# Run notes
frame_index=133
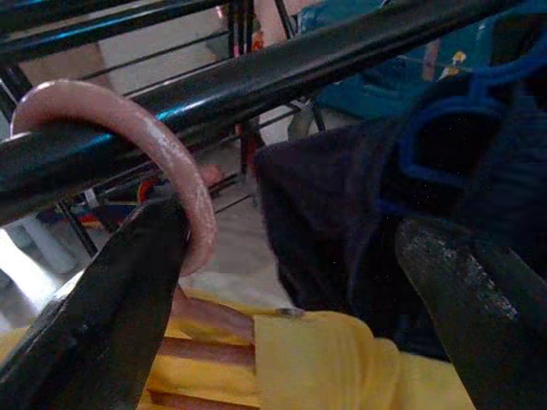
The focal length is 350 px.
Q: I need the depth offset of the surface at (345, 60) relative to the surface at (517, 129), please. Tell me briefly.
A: Approximately -0.051 metres.
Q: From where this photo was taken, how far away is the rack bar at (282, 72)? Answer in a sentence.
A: I'd estimate 0.123 metres.
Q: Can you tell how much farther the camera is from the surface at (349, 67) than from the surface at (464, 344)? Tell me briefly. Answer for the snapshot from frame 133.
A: Roughly 0.064 metres.
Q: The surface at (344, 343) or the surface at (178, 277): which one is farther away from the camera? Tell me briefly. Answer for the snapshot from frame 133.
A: The surface at (344, 343), by depth.
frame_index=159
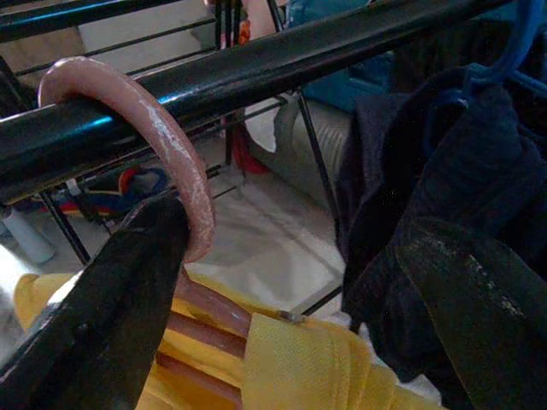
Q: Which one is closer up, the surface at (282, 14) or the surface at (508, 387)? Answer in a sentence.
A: It's the surface at (508, 387).
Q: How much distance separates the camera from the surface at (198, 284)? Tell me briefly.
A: Maybe 0.119 metres.
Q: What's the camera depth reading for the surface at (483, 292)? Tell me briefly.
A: About 0.068 metres.
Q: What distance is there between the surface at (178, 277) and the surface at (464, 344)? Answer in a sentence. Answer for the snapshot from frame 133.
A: I get 0.069 metres.
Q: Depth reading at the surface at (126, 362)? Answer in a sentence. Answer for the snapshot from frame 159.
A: It's 0.063 metres away.
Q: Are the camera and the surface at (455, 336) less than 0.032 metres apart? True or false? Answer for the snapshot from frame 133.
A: false
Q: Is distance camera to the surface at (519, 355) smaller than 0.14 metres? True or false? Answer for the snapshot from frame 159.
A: true
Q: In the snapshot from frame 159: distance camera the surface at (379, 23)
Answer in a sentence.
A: I'd estimate 0.144 metres.
